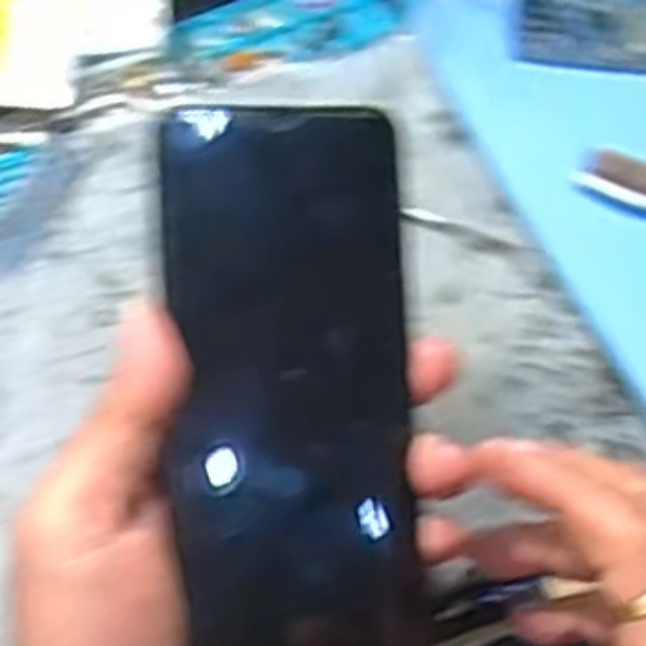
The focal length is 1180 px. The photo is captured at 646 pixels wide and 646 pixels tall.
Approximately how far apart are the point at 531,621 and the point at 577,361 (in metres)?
0.094

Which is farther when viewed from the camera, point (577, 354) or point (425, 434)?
point (577, 354)

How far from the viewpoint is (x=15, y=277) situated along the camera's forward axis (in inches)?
16.66

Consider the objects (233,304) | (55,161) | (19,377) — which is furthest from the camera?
(55,161)

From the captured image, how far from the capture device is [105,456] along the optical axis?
0.956ft

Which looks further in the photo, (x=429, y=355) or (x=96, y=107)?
(x=96, y=107)

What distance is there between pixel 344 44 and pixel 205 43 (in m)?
0.057

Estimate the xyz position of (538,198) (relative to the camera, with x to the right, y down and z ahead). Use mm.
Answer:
(77, -45, 430)

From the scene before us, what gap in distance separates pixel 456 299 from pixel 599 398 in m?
0.060

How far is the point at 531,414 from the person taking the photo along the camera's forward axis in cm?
39.6

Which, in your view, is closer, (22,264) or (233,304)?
(233,304)

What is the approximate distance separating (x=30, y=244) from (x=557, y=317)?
191 mm

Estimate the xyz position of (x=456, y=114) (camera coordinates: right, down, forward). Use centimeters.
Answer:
(5.0, -7.9, 45.3)

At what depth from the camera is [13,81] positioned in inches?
18.11

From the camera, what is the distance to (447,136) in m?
0.451

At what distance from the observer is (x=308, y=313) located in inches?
12.89

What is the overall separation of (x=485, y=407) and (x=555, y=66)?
14.6cm

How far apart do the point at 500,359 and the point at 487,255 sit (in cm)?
4.1

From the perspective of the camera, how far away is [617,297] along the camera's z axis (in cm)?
40.4

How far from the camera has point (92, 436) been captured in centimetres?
29.1

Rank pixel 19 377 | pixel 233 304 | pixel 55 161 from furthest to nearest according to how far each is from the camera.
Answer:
pixel 55 161
pixel 19 377
pixel 233 304

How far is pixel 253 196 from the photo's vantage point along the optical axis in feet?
1.057

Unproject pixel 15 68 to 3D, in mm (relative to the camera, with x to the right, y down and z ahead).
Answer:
(-121, -100, 459)
